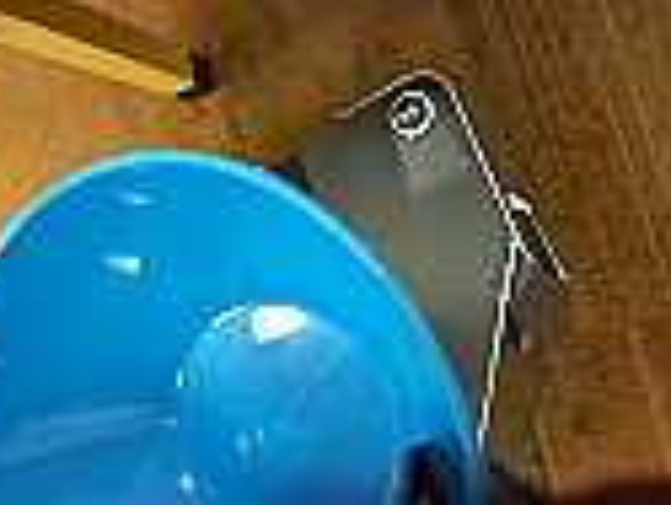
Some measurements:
The range from the camera to the surface at (136,72) is 953 millimeters.
Of the two, the surface at (99,378) and the surface at (469,136), the farther is the surface at (469,136).
Measured from the camera, the farther of the surface at (383,448) and the surface at (8,169) is the surface at (8,169).
The camera sees the surface at (356,228) at a depth of 640 millimeters.
The surface at (405,470) is at a depth of 122 millimeters.
The straight-line distance between the surface at (405,470) and the surface at (356,228) is 526 millimeters.
